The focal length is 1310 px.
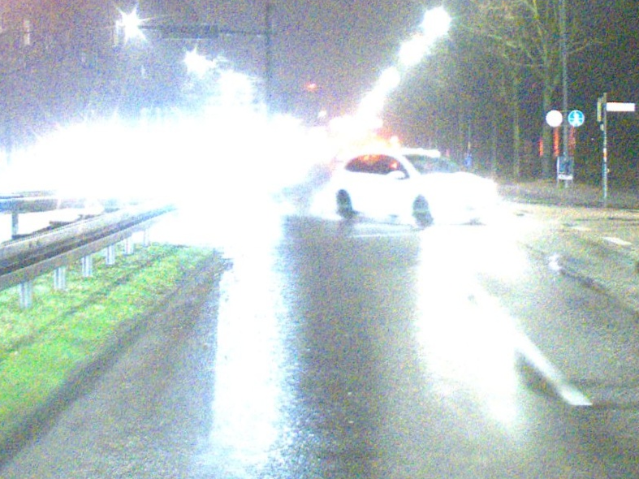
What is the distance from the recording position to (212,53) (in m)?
41.8

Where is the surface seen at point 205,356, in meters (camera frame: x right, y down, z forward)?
(-0.87, 0.86, 10.24)

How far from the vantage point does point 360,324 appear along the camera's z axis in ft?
39.5

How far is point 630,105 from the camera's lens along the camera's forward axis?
45549mm

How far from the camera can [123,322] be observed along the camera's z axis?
1083 cm

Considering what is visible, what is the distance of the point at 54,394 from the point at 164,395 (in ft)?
3.22

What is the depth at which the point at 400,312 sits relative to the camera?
1294cm

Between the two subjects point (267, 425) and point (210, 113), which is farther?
point (210, 113)

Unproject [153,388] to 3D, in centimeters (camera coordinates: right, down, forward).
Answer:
(-110, 94, 884)

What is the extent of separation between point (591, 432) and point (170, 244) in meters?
11.1

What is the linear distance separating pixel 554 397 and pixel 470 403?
2.00 ft

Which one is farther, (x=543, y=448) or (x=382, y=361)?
(x=382, y=361)

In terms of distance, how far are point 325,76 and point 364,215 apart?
13.8 m

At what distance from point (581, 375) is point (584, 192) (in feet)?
134

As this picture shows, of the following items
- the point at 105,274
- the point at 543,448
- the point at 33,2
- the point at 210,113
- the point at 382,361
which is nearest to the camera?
the point at 543,448

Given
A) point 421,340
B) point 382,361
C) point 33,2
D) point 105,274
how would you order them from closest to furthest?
point 382,361, point 421,340, point 105,274, point 33,2

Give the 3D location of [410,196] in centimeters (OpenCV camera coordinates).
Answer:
(192, -88, 2766)

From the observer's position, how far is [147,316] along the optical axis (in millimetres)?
11447

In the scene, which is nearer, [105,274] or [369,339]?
[369,339]

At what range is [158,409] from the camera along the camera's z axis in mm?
8139

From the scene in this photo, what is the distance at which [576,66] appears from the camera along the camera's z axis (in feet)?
171

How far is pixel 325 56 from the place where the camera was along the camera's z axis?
42.0 metres

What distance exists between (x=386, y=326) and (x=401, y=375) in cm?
274
